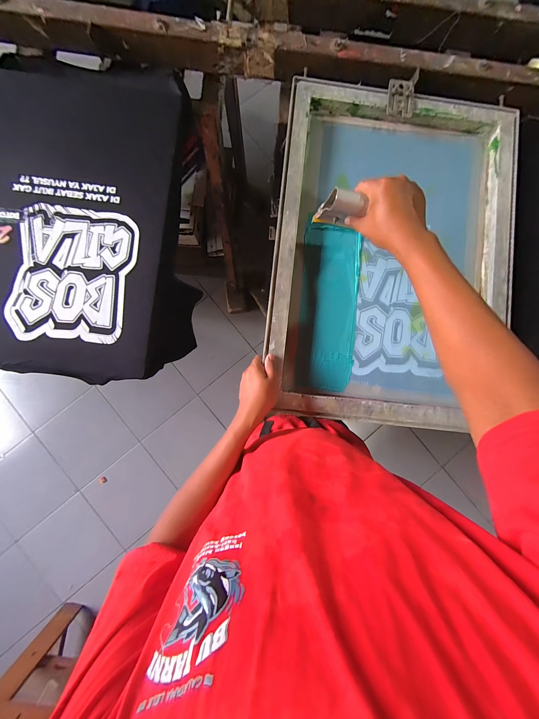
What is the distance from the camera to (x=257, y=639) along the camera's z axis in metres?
0.16

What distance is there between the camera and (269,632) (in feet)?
0.54

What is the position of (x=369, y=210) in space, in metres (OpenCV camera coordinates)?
(0.140, -0.208, 0.346)

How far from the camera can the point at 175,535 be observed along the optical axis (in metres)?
0.33

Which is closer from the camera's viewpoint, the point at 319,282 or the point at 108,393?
the point at 319,282

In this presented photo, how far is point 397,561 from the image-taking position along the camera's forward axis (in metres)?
0.19

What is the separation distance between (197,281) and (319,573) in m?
1.36

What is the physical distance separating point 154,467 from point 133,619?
1.31m

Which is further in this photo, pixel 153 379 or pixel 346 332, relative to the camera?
pixel 153 379

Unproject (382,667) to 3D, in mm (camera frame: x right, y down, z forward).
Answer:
(64, 173, 139)

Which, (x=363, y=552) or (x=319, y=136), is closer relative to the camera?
(x=363, y=552)

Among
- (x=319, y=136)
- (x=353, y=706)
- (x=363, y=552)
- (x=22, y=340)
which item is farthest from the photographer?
(x=319, y=136)

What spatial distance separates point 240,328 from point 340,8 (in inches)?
43.34

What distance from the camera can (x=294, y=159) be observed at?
49.0cm

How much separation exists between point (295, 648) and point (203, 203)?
4.154ft

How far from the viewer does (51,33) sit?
1.626ft

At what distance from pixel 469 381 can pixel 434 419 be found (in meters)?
0.23

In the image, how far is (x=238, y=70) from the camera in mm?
529

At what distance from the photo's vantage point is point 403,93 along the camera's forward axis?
1.647ft

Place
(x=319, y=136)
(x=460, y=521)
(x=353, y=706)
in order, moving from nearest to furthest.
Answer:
(x=353, y=706) → (x=460, y=521) → (x=319, y=136)

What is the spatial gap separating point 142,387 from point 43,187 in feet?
4.51

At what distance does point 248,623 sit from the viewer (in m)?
0.17

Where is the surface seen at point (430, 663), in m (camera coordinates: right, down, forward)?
(0.090, 0.170, 0.138)
